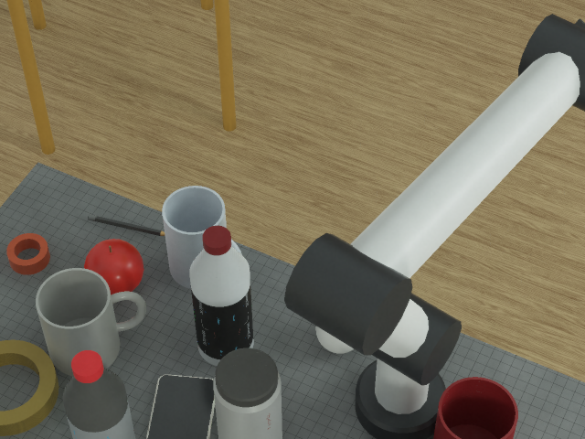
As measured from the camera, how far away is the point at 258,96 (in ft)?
9.225

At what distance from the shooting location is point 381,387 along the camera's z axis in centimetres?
140.4

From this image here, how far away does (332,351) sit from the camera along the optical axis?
1494 millimetres

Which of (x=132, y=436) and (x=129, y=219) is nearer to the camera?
(x=132, y=436)

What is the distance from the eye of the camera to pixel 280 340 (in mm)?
1525

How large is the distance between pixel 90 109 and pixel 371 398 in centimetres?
151.4

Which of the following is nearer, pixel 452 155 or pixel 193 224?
pixel 452 155

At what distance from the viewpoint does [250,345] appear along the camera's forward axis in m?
1.505

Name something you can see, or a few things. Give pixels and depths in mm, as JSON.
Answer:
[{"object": "pencil", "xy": [125, 225], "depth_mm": 1626}]

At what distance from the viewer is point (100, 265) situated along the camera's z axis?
1.521 metres

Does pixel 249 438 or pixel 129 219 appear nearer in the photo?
pixel 249 438

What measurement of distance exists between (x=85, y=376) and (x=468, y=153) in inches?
16.74

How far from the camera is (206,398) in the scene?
1468mm

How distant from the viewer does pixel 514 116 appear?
1261mm

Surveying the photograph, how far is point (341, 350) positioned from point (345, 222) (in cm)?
111.7

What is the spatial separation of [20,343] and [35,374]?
39 millimetres

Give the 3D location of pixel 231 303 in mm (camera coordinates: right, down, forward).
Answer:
(-65, 90, 1409)

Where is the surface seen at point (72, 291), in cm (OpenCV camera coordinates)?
(-25.2, 8.2, 149.9)
